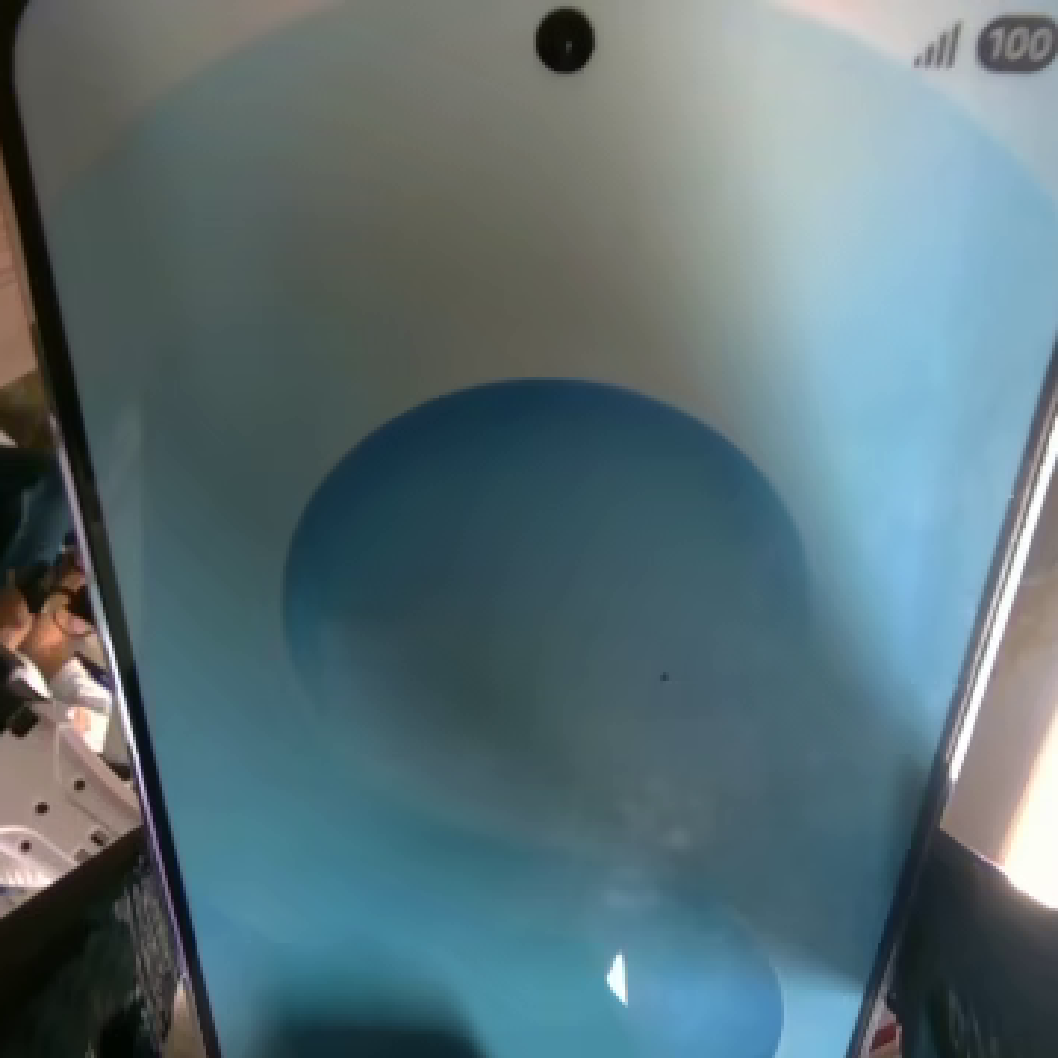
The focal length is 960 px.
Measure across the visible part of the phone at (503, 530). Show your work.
True size ≈ 7.3 cm
Edges: (83, 530), (1027, 530)
Size in pixels = 1027 - 83 = 944 px
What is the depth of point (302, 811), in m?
0.09
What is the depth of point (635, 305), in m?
0.07
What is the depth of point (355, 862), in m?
0.09
